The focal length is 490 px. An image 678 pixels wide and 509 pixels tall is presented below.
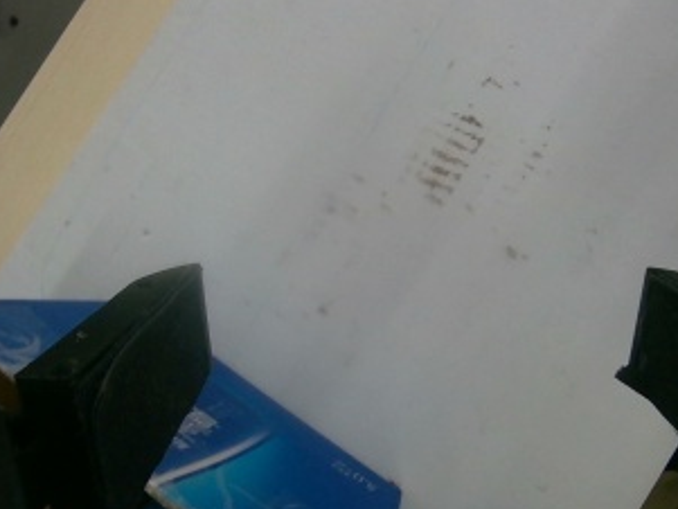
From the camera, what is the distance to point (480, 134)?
35.9 cm

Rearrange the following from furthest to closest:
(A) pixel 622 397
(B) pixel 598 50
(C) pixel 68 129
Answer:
(C) pixel 68 129 → (B) pixel 598 50 → (A) pixel 622 397

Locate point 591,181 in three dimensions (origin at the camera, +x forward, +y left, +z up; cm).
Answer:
(34.2, -18.3, 5.3)

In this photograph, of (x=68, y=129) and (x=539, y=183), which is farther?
(x=68, y=129)

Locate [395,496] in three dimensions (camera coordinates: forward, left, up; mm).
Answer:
(328, -38, -164)

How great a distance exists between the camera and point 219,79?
400 millimetres

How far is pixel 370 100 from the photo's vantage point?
0.38 meters

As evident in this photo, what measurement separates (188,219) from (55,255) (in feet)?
0.38

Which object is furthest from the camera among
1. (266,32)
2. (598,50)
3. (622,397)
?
(266,32)

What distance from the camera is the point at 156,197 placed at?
0.40 metres

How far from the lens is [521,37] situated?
36.2 centimetres

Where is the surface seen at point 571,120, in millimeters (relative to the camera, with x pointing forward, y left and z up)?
(349, -171, 99)

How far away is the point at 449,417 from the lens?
1.124ft

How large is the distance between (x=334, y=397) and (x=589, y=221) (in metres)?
0.22

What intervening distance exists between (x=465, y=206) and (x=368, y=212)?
7.2 centimetres

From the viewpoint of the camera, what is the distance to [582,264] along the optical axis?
33.8cm

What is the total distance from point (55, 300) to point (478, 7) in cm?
36.0

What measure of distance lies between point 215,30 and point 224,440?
0.32 meters

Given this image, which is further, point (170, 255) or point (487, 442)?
point (170, 255)

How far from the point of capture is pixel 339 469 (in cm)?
31.6

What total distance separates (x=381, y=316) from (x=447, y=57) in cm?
20.4

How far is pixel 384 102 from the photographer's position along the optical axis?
0.38 meters

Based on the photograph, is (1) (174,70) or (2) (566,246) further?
(1) (174,70)
